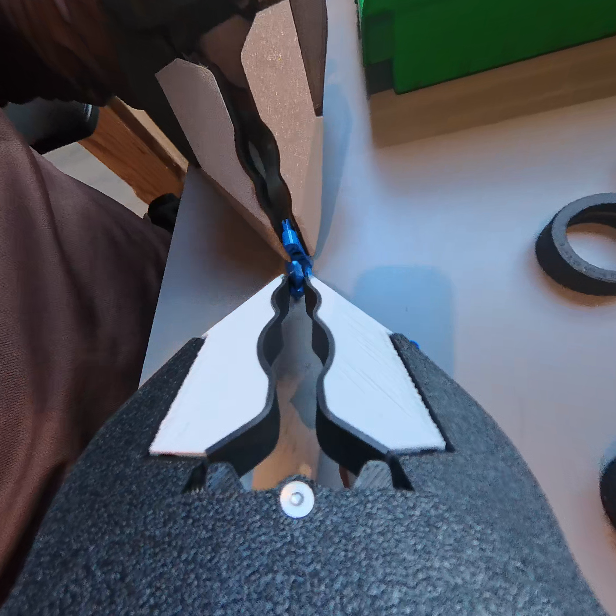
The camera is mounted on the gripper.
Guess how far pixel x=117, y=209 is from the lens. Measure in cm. Its depth is about 25.7 centimeters.
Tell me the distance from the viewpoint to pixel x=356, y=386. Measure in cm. 7.9 centimeters from the camera.
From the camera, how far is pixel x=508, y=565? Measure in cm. Close to 4.5 centimeters.
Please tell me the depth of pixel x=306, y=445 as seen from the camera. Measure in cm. Its depth is about 14.4 centimeters.
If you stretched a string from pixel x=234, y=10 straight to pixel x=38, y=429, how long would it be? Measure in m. ~0.227 meters
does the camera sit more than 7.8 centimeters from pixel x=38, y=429 Yes
